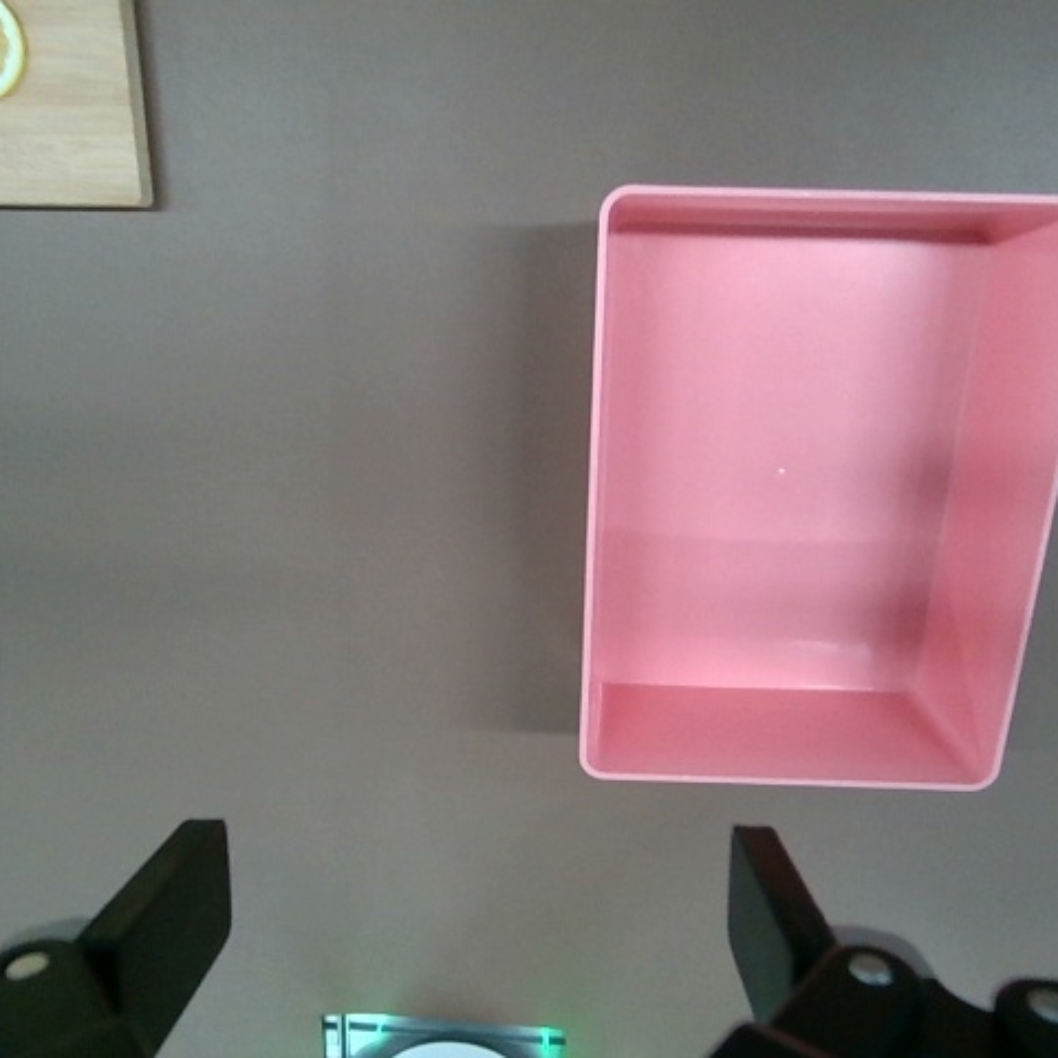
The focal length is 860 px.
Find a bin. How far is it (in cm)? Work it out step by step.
Location: (981, 439)
Opposite edges: (591, 478), (1053, 495)
Span in the image = sqrt((1053 - 591)**2 + (495 - 478)**2) = 462 px
True span ~ 25.5 cm
Distance from the camera = focal length * true span / span in the image = 860 * 25.5 / 462 = 47.5 cm
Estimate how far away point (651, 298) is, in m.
0.51
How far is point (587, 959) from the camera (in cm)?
65.4
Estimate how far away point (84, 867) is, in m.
0.65
